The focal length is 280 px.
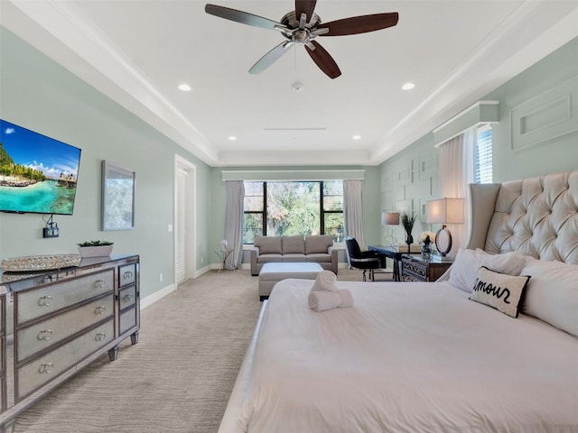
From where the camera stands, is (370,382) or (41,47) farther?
(41,47)

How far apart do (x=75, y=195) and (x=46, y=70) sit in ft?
3.44

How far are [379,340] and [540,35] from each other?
2.48 metres

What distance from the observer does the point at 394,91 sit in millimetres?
3541

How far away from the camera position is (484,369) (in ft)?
3.34

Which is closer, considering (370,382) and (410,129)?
(370,382)

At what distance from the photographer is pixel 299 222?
23.6ft

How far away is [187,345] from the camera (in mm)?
2688

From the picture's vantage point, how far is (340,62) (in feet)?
9.51

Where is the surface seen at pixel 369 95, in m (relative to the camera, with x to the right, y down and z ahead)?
(1.05, -1.57, 3.65)

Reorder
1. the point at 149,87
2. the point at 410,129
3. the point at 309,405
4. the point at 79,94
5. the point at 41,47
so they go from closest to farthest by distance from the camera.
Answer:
1. the point at 309,405
2. the point at 41,47
3. the point at 79,94
4. the point at 149,87
5. the point at 410,129

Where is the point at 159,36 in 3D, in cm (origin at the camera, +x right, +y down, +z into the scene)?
(-113, -157, 246)

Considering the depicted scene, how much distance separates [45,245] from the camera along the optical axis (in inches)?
90.4

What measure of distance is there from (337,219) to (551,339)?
5952mm

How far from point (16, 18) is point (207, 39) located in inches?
50.5

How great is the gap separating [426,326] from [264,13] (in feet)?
8.17

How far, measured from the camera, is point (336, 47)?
8.68 feet

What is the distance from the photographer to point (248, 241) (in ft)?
23.4

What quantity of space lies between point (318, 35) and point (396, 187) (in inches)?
173

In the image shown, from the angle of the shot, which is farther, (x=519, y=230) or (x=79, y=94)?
(x=79, y=94)

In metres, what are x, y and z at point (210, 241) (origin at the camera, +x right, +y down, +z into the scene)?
(-1.93, 0.61, 6.97)

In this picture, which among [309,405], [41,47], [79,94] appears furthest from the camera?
[79,94]

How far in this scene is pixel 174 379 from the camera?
6.97ft
